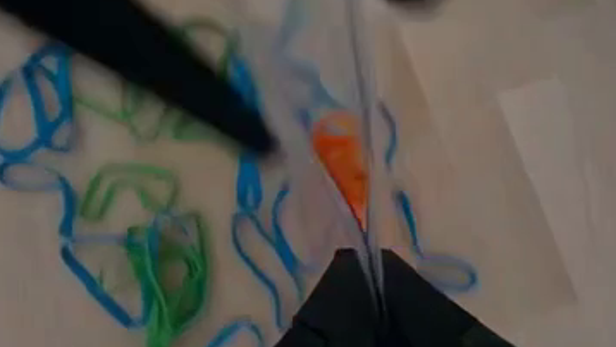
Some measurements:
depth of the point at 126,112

0.36 meters

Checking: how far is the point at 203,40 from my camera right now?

0.37 meters

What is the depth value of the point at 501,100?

0.35 meters

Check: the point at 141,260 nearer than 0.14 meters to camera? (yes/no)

no

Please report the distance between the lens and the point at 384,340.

0.08 meters

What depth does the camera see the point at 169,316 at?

0.34 meters

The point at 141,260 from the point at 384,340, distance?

0.29 meters

